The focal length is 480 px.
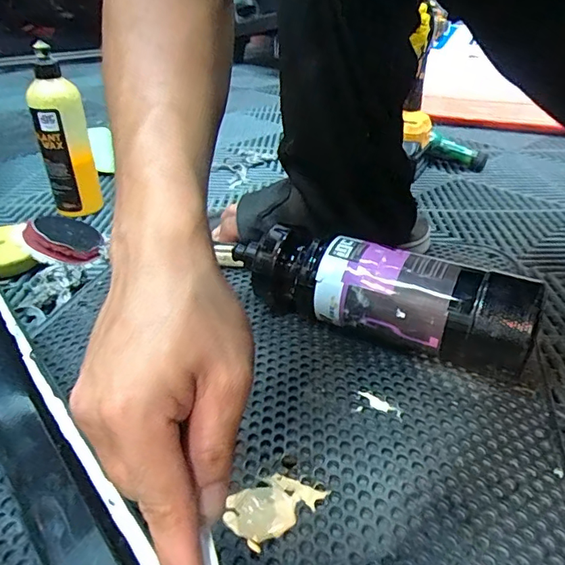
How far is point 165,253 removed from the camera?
228mm

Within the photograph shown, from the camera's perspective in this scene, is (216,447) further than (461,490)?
No

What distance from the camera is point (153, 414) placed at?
7.60 inches

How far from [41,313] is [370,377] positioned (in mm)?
319

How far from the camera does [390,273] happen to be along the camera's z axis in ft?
1.288

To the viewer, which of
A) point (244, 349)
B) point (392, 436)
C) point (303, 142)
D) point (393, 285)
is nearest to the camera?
point (244, 349)

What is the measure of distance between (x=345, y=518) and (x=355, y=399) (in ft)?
0.319

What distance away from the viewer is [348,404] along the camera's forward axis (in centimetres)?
37.3

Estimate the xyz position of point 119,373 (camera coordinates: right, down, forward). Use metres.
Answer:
(-0.067, 0.038, 0.200)

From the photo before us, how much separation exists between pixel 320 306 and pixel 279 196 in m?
0.159

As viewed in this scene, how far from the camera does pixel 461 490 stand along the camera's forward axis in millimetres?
309

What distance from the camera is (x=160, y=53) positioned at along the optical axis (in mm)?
273

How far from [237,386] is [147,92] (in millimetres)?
170

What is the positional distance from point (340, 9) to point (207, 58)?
18.3 cm

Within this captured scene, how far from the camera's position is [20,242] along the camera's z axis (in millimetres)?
544

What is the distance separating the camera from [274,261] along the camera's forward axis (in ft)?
1.415

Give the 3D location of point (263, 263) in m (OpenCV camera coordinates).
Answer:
(-0.017, -0.017, 0.433)

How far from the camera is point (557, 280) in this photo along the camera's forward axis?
1.727ft

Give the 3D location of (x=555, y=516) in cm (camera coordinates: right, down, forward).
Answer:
(16.7, 14.2, 29.6)

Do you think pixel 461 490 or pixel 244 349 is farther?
pixel 461 490

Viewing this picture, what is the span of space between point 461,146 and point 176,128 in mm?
694

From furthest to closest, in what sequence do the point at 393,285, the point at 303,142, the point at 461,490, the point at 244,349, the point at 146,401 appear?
the point at 303,142, the point at 393,285, the point at 461,490, the point at 244,349, the point at 146,401

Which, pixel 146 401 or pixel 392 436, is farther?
pixel 392 436
